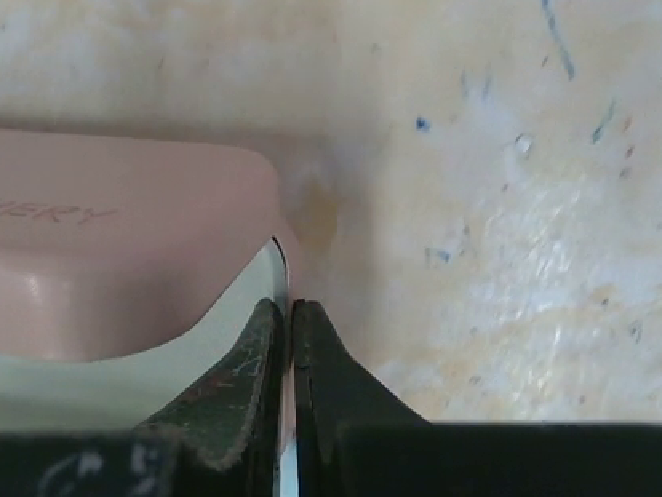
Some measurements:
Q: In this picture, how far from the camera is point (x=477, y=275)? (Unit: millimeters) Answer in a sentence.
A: The depth of point (x=477, y=275) is 166mm.
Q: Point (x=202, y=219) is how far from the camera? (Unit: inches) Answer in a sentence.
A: In camera coordinates, point (x=202, y=219) has a depth of 3.8in.
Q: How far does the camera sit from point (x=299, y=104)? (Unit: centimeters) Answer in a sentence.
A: In camera coordinates, point (x=299, y=104) has a depth of 16.1cm.
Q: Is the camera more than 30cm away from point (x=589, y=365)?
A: No.
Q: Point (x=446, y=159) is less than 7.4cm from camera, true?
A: No.
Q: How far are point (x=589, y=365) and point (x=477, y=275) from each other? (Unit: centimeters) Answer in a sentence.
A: distance from point (x=589, y=365) to point (x=477, y=275) is roughly 3.8cm
